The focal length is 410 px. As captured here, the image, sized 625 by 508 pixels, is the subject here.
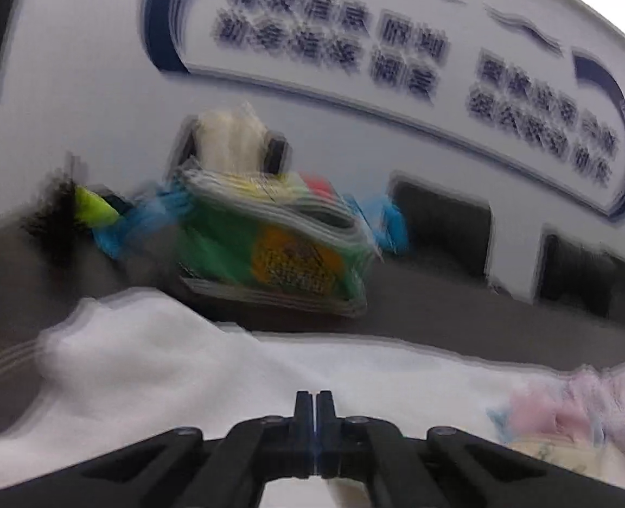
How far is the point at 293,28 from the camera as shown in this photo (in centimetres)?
222.9

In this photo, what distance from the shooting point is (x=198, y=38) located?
220.6cm

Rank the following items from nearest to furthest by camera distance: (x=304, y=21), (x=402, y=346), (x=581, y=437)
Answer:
1. (x=581, y=437)
2. (x=402, y=346)
3. (x=304, y=21)

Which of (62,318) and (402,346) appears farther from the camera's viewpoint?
(402,346)

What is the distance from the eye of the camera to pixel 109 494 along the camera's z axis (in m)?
0.059

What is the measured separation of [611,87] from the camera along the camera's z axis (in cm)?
234.4

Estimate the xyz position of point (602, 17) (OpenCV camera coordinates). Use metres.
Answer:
(2.206, -1.946, 2.122)

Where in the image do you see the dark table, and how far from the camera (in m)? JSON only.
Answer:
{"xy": [476, 325], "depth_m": 0.726}

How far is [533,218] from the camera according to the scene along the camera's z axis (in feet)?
8.762

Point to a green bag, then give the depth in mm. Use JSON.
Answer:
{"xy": [280, 249], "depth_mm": 578}

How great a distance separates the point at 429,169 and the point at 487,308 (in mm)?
1859

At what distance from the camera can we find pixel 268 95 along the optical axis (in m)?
2.352

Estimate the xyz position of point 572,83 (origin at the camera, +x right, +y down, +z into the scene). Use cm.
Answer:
(189.7, -133.6, 235.2)

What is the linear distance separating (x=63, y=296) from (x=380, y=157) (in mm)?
2285

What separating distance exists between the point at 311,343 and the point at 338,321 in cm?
13.5

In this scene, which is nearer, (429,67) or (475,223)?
(475,223)

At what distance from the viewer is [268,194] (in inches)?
22.24

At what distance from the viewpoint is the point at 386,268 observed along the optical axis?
0.912 m

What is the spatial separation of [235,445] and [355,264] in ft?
1.700
